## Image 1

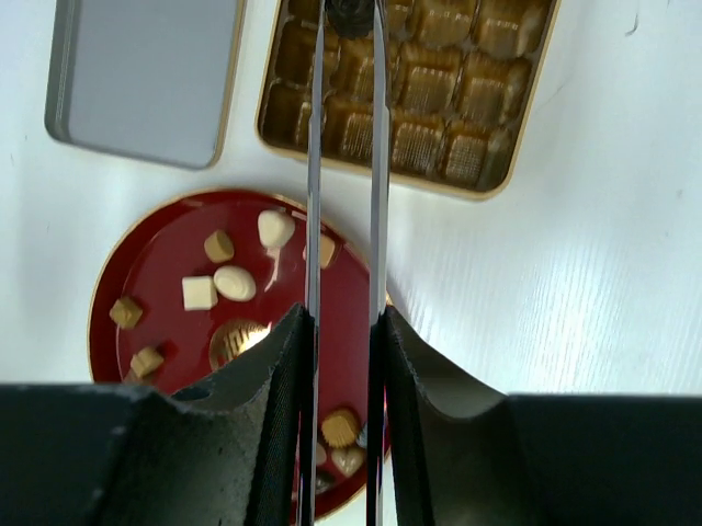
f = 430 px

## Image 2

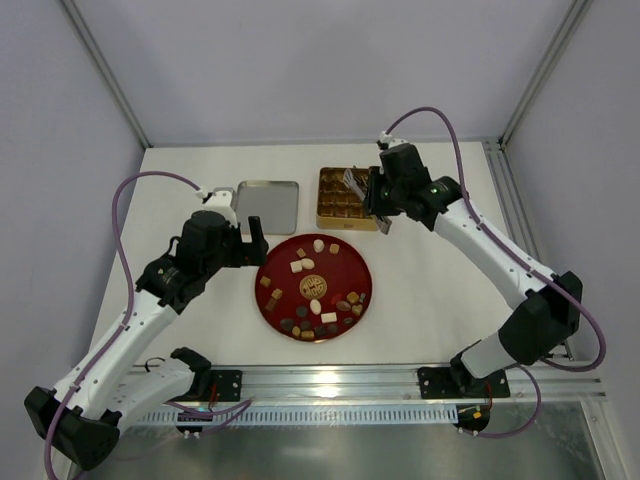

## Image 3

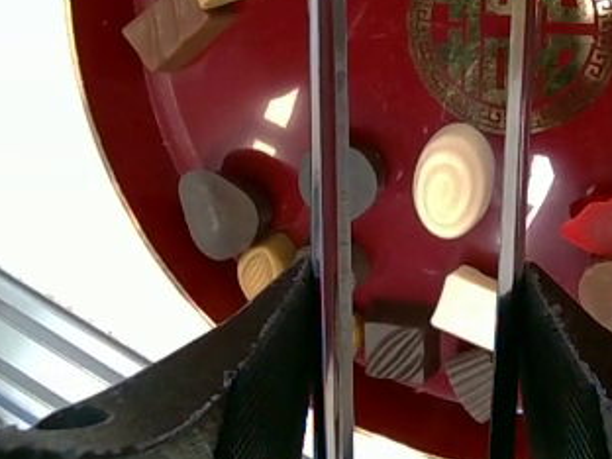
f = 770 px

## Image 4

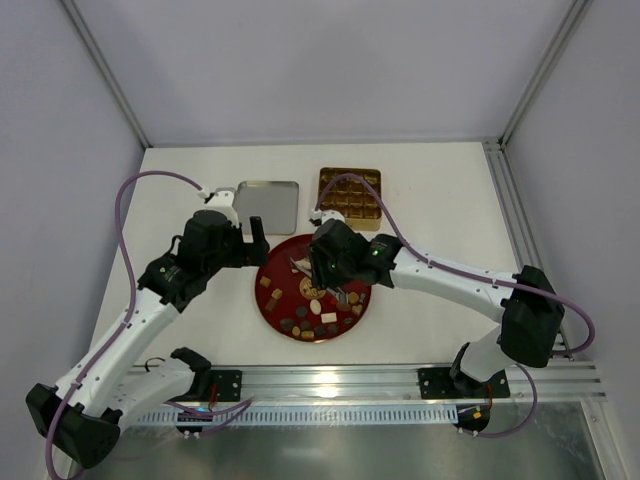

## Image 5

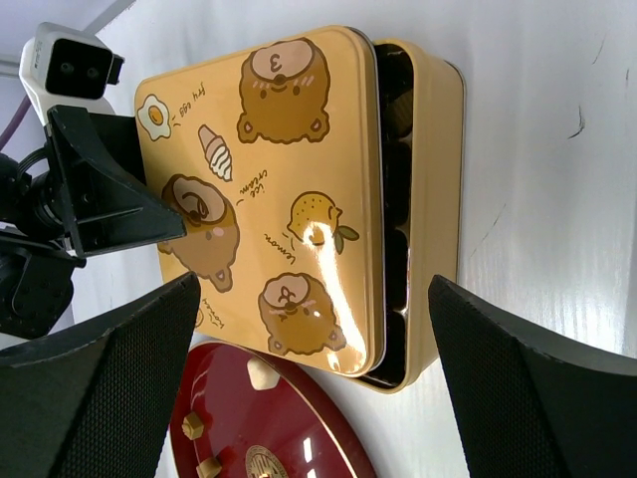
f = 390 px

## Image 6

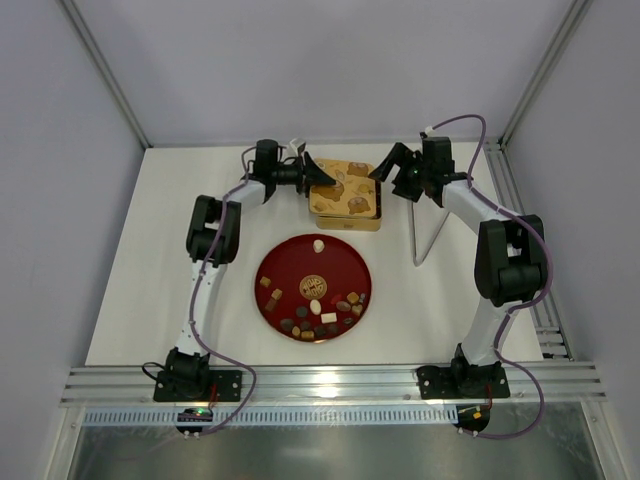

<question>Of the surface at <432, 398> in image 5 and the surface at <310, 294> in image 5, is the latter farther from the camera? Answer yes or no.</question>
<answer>No.</answer>
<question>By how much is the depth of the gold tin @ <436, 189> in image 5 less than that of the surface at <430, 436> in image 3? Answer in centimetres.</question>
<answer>7.9</answer>
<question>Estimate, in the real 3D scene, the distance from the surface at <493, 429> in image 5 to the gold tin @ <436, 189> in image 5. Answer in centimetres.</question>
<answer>12.4</answer>
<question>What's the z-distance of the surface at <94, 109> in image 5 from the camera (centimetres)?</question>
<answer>28.9</answer>
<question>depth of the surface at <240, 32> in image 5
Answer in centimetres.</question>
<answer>32.7</answer>
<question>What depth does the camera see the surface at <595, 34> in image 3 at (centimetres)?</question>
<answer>22.4</answer>
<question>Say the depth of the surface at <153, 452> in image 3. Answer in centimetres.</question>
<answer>6.2</answer>
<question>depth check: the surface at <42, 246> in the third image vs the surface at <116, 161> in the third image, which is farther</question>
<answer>surface at <42, 246> in the third image</answer>
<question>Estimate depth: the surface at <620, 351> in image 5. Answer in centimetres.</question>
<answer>18.4</answer>
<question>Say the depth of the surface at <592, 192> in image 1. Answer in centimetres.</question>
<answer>30.6</answer>
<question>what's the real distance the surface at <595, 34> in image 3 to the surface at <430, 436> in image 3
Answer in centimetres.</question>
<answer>15.0</answer>
